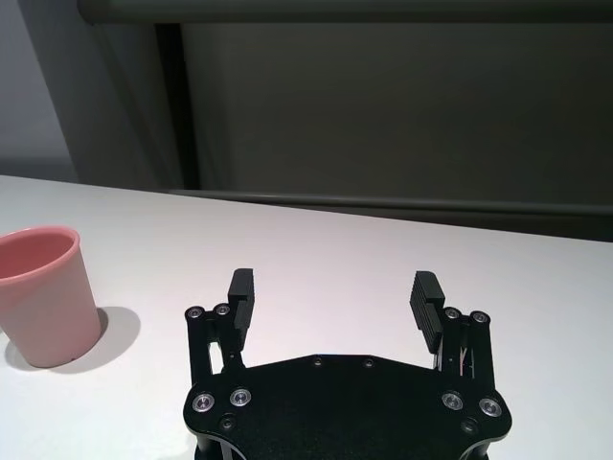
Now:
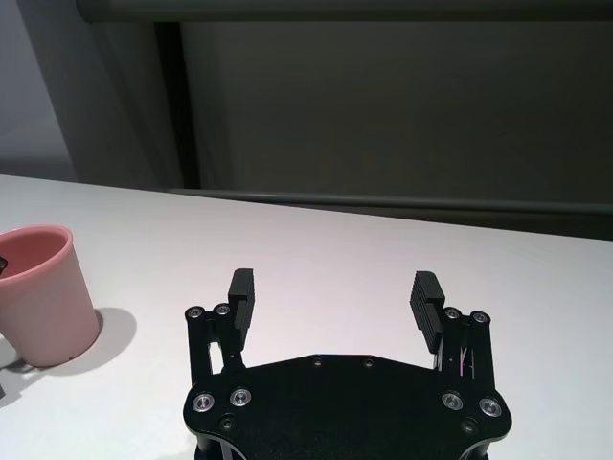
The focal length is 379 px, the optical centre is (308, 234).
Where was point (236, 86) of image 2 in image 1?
[236, 87]
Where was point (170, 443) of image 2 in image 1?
[171, 443]
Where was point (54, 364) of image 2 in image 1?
[55, 365]
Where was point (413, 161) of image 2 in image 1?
[413, 162]
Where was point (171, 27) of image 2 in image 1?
[172, 28]
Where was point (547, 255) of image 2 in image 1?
[546, 256]
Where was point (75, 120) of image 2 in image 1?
[76, 121]
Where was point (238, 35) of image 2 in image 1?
[239, 37]
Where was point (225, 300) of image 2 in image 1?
[225, 300]
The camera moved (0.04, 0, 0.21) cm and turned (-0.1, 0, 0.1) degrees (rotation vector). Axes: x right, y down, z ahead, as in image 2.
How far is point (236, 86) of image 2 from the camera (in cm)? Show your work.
Match in image 1: (236, 87)
Lens distortion: small
Without the rotation = (236, 87) rotated by (0.1, 0, -0.1) degrees = (236, 86)
Parallax in x = 236 - 236 = 0 px, too small to triangulate
Estimated depth ~ 84.9 cm
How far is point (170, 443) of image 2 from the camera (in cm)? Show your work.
Match in image 1: (171, 443)
Lens distortion: small
Without the rotation = (171, 443) rotated by (0.1, 0, -0.1) degrees = (171, 442)
Parallax in x = 171 - 170 = 1 px, too small to triangulate
Estimated depth ~ 21.0 cm
